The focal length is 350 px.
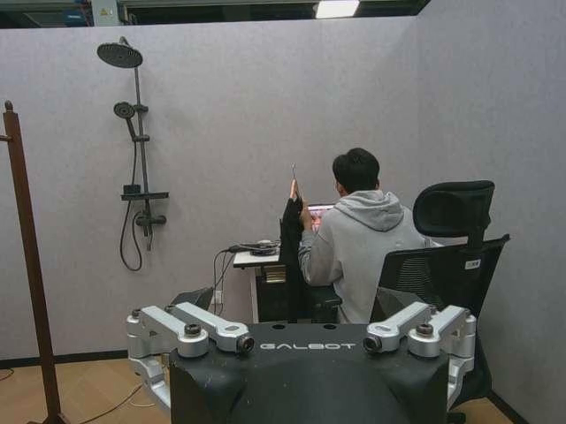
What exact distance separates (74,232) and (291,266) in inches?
64.38

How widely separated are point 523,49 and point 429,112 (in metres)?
0.78

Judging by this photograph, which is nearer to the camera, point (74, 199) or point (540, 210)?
point (540, 210)

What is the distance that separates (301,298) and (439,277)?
623mm

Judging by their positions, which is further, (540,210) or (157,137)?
(157,137)

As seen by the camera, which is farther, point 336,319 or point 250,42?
point 250,42

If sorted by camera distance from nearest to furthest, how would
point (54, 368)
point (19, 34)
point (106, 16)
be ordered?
point (54, 368) < point (19, 34) < point (106, 16)

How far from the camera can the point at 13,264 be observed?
2.28m

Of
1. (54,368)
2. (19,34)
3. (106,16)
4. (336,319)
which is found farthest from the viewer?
(106,16)

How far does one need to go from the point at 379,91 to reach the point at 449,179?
2.498 feet

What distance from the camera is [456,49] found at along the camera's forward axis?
1.84 meters

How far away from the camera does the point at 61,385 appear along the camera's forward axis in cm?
209.9

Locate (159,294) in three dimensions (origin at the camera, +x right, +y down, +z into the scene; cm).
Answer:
(-81.5, 54.3, 235.4)

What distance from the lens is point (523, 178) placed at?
1443 mm

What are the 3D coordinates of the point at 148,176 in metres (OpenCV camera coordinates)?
(-0.863, -0.257, 2.273)

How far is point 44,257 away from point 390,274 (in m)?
2.27

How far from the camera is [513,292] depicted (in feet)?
5.09

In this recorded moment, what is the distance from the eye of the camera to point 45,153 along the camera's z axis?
222.4 cm

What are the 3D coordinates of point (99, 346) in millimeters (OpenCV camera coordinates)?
(-1239, 909, 2369)

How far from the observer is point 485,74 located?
163.6 centimetres

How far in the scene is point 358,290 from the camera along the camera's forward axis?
4.194 ft

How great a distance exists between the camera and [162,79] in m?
2.22

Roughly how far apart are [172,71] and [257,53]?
55.8 centimetres
